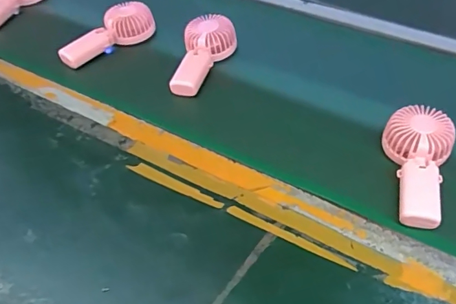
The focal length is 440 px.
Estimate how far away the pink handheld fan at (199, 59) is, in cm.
74.0
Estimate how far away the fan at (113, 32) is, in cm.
80.3
